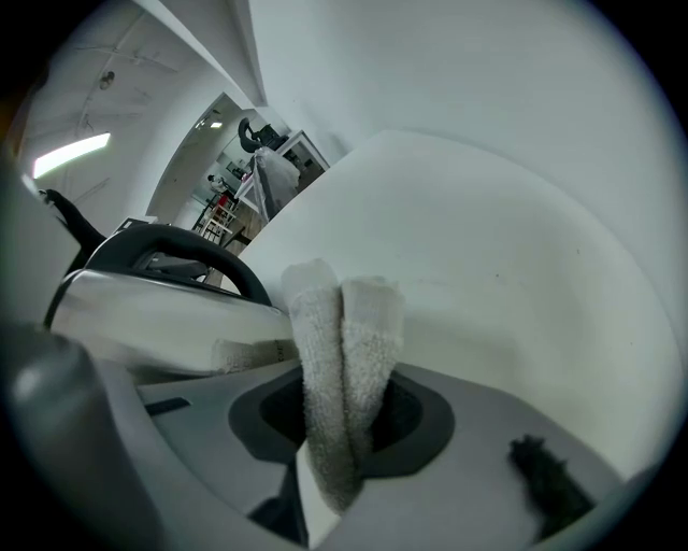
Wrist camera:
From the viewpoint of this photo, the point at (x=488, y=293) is 11cm away.
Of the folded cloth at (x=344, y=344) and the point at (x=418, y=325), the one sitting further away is the point at (x=418, y=325).
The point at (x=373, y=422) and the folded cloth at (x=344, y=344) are 5cm apart.
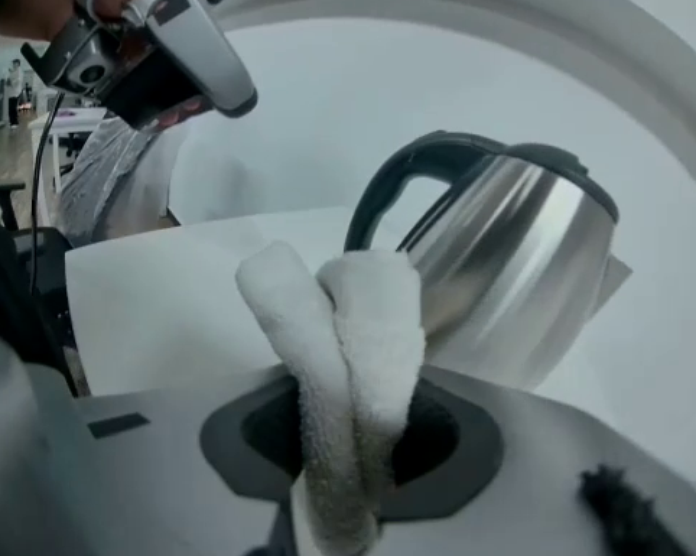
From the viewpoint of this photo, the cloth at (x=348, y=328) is 8cm away.
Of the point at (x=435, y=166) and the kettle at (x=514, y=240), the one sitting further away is the point at (x=435, y=166).
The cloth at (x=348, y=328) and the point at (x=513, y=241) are 10cm apart.
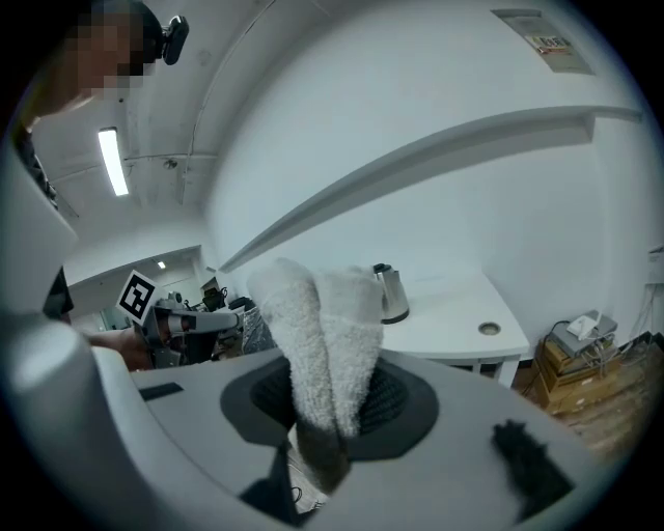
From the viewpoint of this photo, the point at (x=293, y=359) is 7cm away.
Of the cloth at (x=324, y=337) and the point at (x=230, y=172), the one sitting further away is the point at (x=230, y=172).
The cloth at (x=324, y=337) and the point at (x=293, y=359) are 2cm apart.
